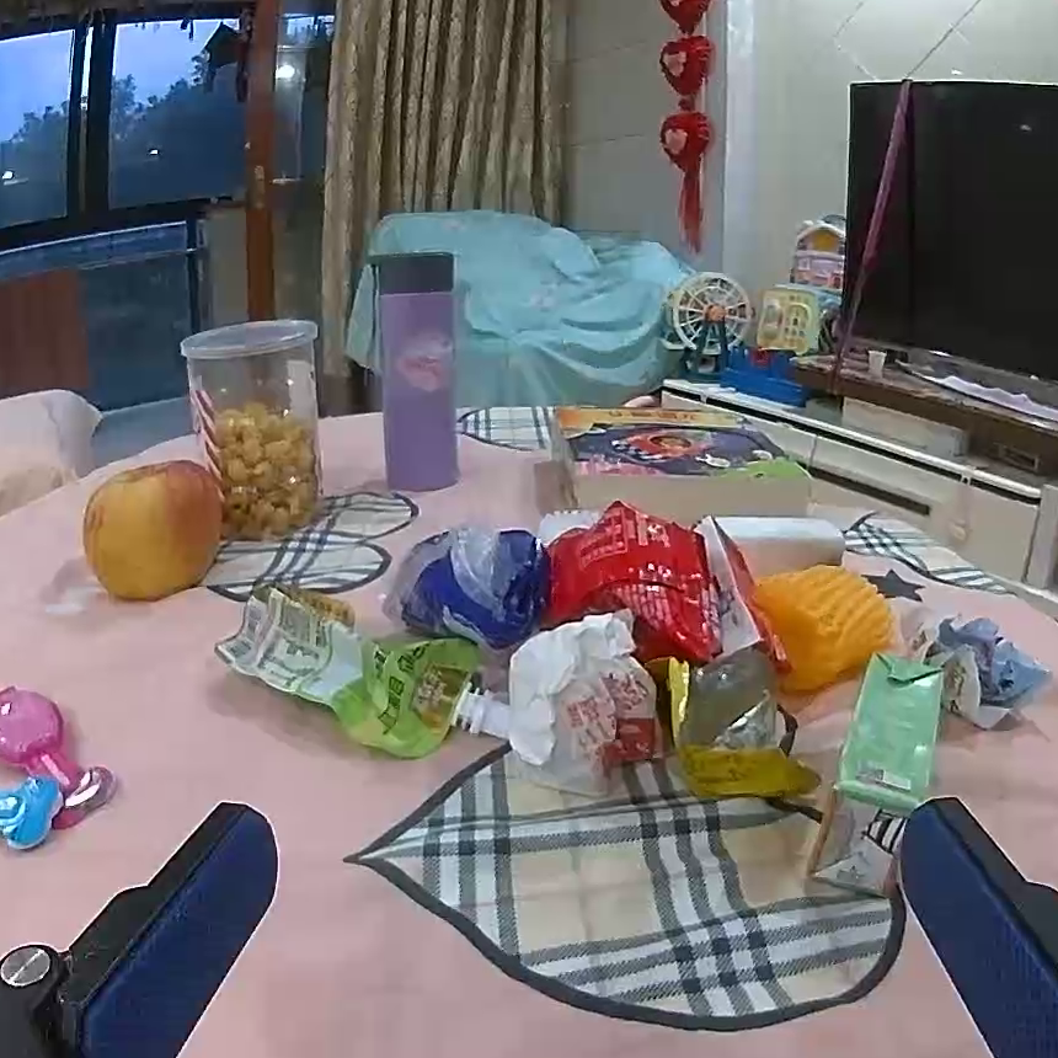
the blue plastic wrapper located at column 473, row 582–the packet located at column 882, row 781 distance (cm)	17.9
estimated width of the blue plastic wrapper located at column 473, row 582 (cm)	4.7
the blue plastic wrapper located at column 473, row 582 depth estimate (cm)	31.3
